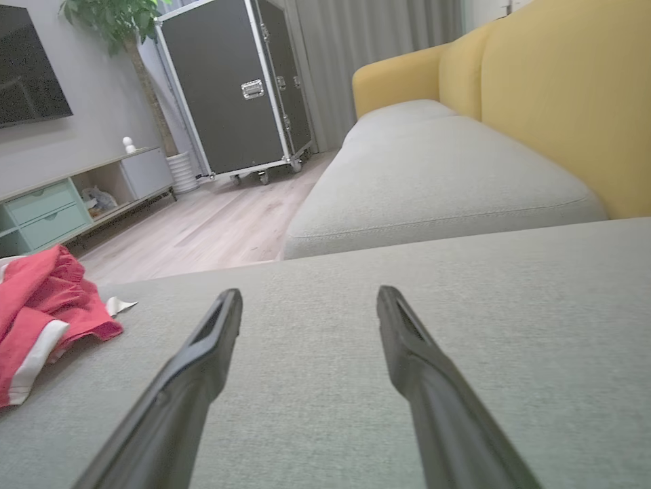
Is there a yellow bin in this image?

No.

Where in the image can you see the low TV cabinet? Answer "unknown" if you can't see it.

x=26, y=217

